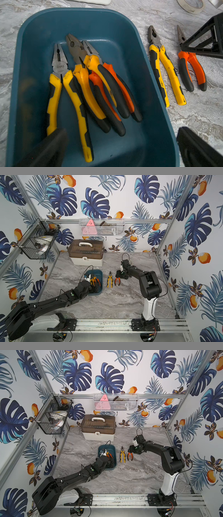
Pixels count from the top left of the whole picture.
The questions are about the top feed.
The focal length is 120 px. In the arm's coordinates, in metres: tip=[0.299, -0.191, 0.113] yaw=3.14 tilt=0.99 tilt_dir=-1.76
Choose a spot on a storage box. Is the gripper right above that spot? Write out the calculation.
Storage box: at (102, 26)
Spot straight below the gripper: (104, 136)
Gap right in the image ≈ -0.020 m
Gap up in the image ≈ 0.170 m
Image right, in the arm's axes = (cos(yaw), sin(yaw)) = (cos(3.14), sin(3.14)) = (-1.000, 0.002)
Image up, in the arm's axes = (-sin(yaw), cos(yaw)) = (-0.002, -1.000)
Move = gap right × image right + gap up × image up = -0.020 × (-1.000, 0.002) + 0.170 × (-0.002, -1.000) = (0.020, -0.170) m
New position = tip + move = (0.299, -0.191) + (0.020, -0.170) = (0.319, -0.361) m
Length of the move = √(0.020² + (-0.170)²) = 0.171 m
Lined up (within 0.02 m)? 0.171 ≥ 0.02, so no
